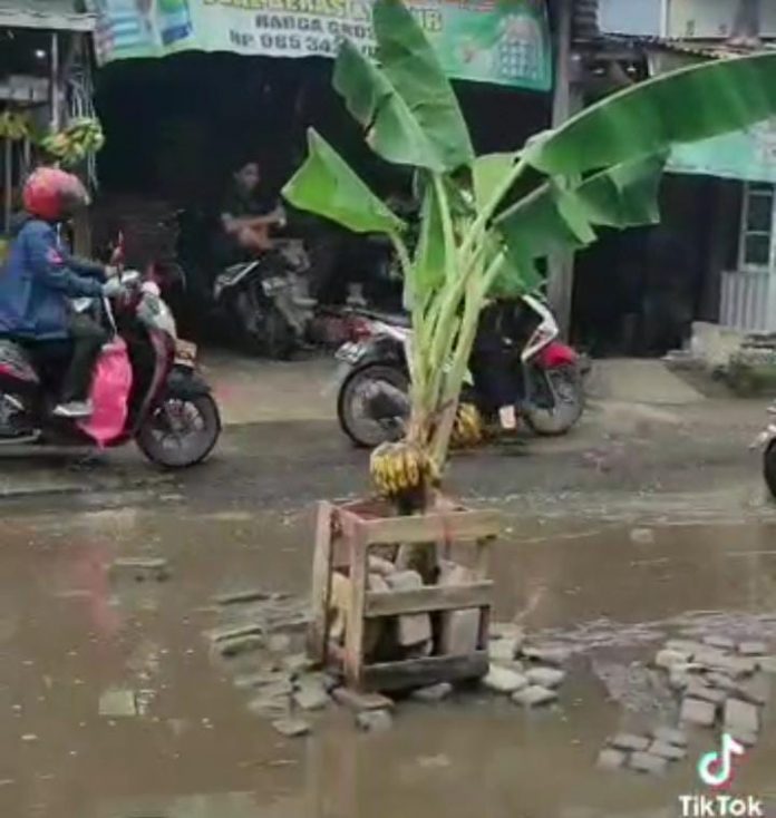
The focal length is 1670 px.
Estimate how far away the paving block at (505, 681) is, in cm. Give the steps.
Edges: (486, 673), (527, 685)
True size ~ 16.7 cm
Apparent size = sqrt((527 - 486)**2 + (685 - 673)**2) = 43 px
Depth = focal length * true size / apparent size = 1670 * 16.7 / 43 = 648.6 cm
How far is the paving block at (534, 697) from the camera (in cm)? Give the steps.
Edges: (512, 701), (556, 691)
True size ~ 17.1 cm
Apparent size = sqrt((556 - 512)**2 + (701 - 691)**2) = 45 px
Depth = focal length * true size / apparent size = 1670 * 17.1 / 45 = 634.6 cm
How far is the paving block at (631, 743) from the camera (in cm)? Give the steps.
Edges: (610, 738), (648, 746)
True size ~ 13.6 cm
Apparent size = sqrt((648 - 610)**2 + (746 - 738)**2) = 39 px
Depth = focal length * true size / apparent size = 1670 * 13.6 / 39 = 582.4 cm
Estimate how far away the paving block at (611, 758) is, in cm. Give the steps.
Edges: (597, 758), (626, 758)
True size ~ 10.2 cm
Apparent size = 626 - 597 = 29 px
Depth = focal length * true size / apparent size = 1670 * 10.2 / 29 = 587.4 cm
